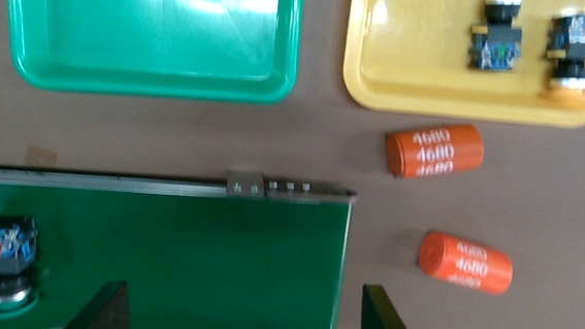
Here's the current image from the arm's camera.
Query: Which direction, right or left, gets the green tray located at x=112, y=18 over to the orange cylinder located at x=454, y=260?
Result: right
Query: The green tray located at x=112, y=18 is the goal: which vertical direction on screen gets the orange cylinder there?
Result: up
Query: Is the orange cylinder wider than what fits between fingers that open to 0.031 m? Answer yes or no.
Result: yes
